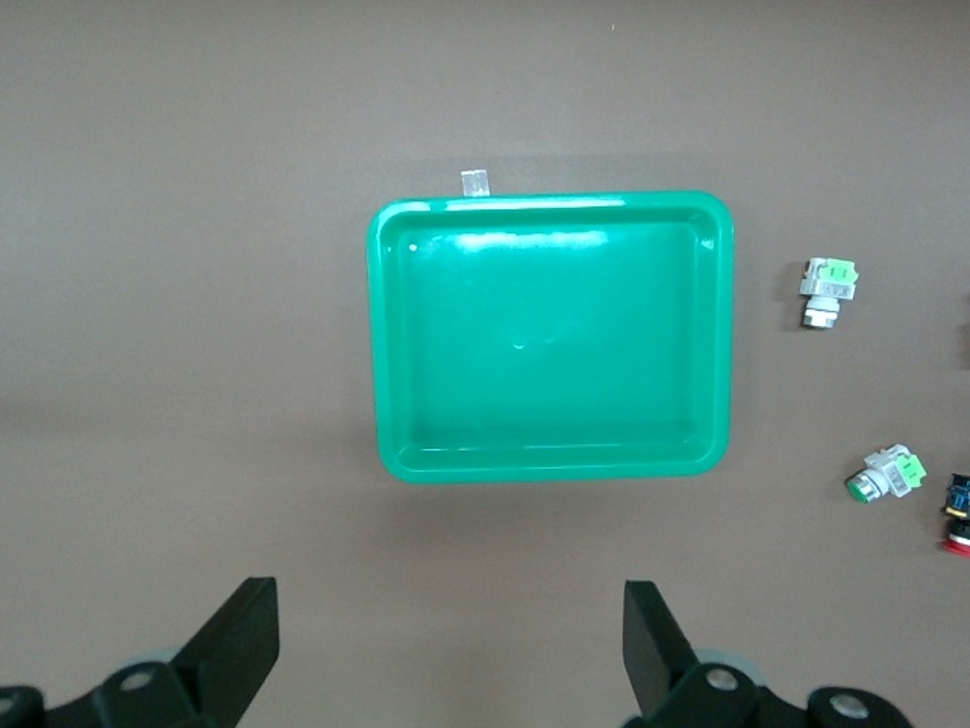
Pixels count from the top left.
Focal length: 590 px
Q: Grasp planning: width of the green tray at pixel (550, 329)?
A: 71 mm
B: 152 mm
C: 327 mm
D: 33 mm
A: C
